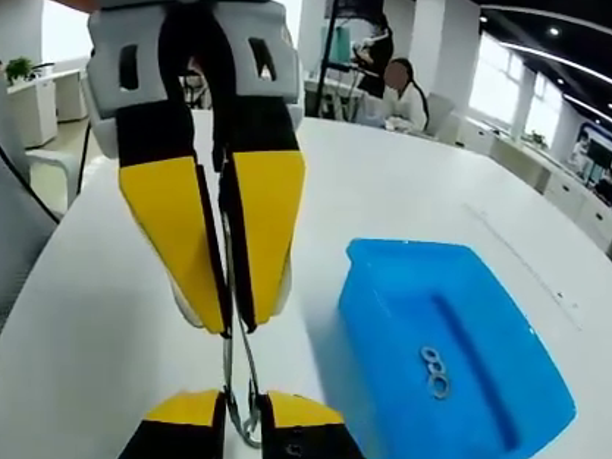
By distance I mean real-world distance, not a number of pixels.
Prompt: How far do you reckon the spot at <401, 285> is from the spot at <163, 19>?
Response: ~23.2 centimeters

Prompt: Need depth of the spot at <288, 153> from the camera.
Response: ~8.6 centimeters

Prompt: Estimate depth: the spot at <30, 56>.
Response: ~264.0 centimeters

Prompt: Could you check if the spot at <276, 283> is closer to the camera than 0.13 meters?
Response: Yes

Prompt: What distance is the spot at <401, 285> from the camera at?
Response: ~23.8 centimeters

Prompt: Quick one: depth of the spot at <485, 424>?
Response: ~15.3 centimeters

